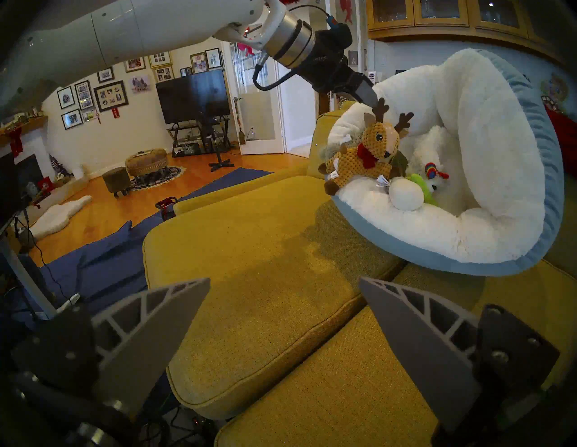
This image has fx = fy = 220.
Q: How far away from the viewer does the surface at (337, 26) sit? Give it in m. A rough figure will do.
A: 0.31 m.
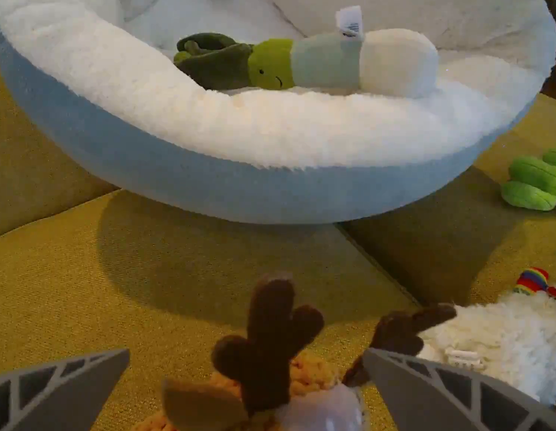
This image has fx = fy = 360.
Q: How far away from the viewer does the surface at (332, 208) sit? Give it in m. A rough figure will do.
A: 0.27 m.
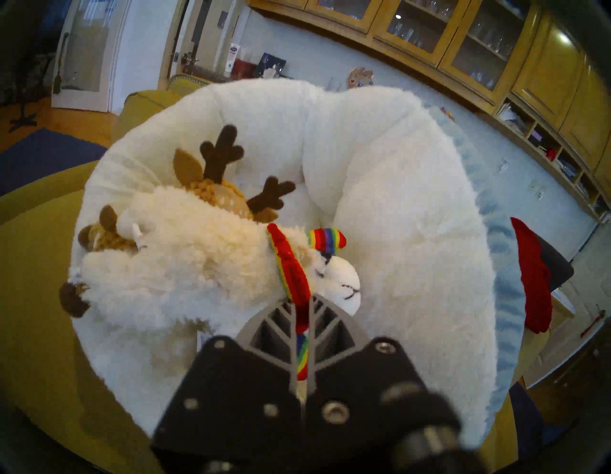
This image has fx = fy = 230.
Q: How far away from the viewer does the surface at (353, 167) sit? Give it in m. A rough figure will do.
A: 0.25 m.
